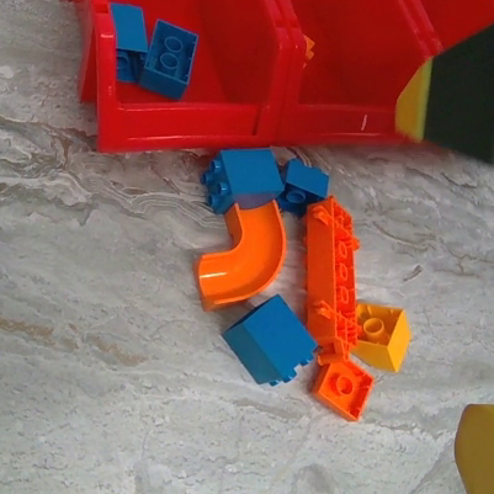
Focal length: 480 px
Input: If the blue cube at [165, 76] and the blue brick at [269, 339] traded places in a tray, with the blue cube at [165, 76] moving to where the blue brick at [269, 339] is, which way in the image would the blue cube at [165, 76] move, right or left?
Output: Right
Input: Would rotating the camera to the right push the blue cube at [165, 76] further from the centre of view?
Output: Yes
